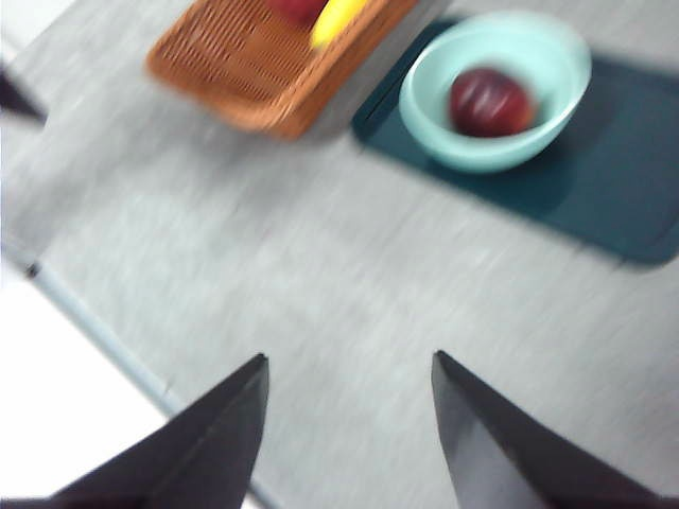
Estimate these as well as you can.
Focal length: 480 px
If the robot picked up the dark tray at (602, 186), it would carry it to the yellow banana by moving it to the left in the frame.
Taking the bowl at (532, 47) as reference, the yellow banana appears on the left side in the photo.
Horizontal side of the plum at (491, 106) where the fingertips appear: left
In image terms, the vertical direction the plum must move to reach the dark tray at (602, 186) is down.
